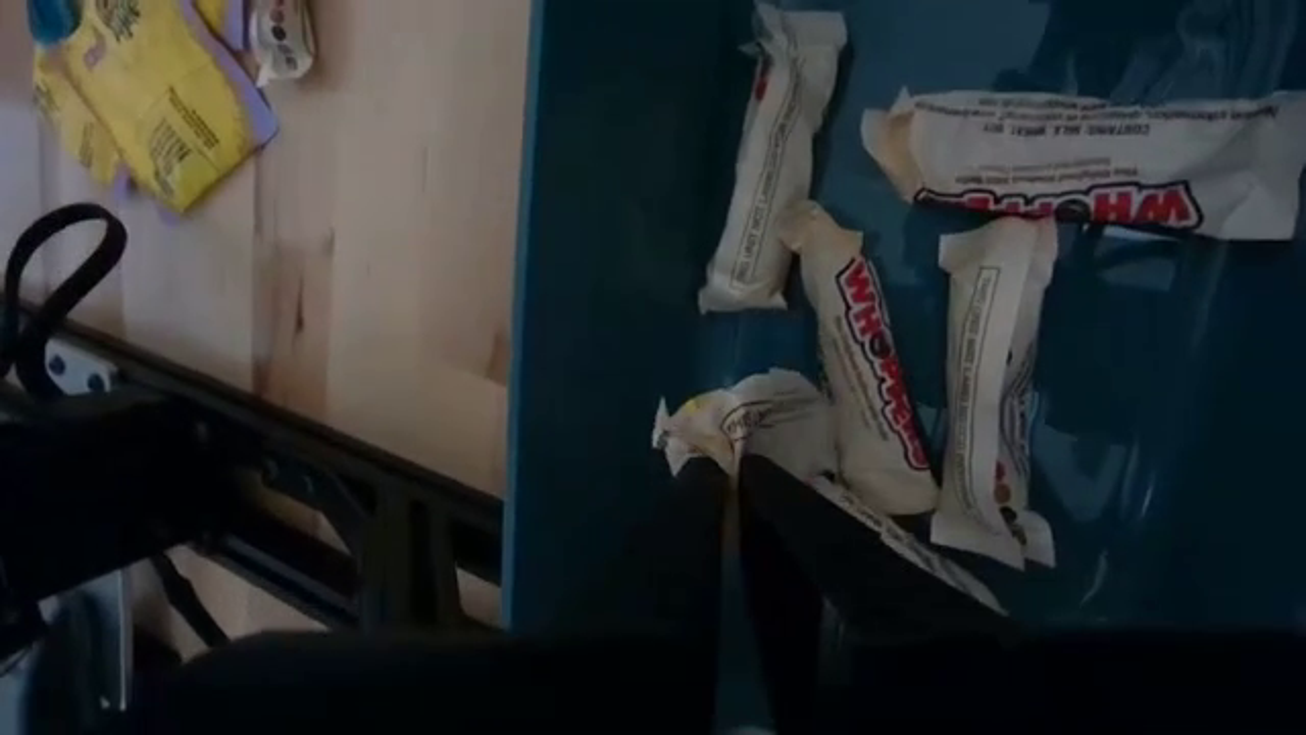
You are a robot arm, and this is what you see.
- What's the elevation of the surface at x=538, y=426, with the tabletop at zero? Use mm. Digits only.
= 76
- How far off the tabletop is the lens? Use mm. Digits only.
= 186
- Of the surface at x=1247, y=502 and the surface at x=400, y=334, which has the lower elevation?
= surface at x=400, y=334
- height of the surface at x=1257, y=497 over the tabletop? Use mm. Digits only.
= 21
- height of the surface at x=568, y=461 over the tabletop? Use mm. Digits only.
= 66
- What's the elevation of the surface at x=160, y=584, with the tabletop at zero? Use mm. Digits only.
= 17
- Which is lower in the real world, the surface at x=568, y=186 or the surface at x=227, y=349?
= surface at x=227, y=349
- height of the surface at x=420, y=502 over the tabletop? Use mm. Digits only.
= 19
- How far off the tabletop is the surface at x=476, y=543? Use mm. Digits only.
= 20
